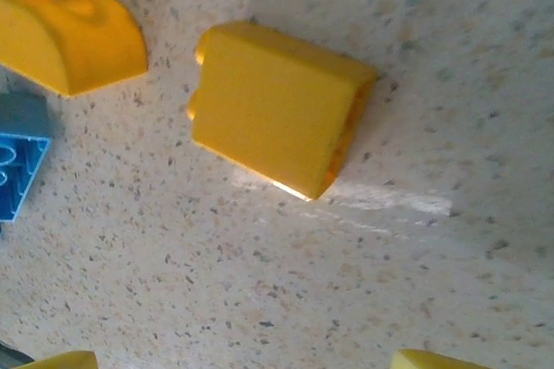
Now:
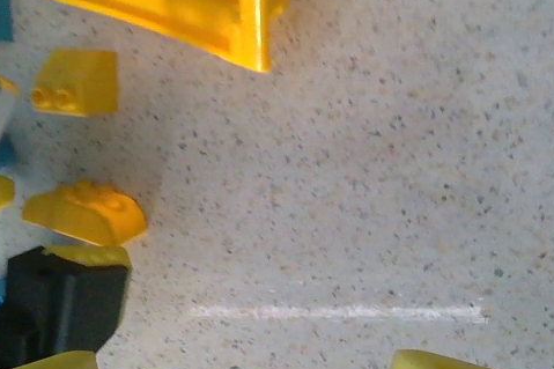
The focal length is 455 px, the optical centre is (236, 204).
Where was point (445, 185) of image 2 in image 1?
out of view
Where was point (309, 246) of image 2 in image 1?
[462, 149]
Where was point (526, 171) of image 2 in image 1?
out of view
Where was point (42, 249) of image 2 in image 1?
moved
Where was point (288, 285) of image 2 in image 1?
[393, 217]
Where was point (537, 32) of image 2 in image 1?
out of view
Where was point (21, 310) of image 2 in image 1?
moved
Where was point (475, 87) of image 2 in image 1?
out of view
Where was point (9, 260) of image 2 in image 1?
moved
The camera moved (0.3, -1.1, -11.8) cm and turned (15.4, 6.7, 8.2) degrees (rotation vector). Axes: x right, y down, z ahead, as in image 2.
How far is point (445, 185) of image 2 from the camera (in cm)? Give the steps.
Same point in image 1: out of view, so can't triangulate
Depth by eye ≈ 19.5 cm
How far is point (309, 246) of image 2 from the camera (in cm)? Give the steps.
Same point in image 1: (462, 149)
Lens distortion: small
Without the rotation = (462, 149) rotated by (-15.4, -6.7, -8.2) degrees = (397, 245)
Parallax in x = 397 - 309 = 88 px
Pixels from centre = 397 - 236 = 161 px
Depth = (focal length × move right - pixels from centre × move ahead) / parallax = (455 × 0.3 - 161 × (-11.8)) / 88 = (136.5 - (-1899.8)) / 88 = 2036.3 / 88 = 23.1 cm
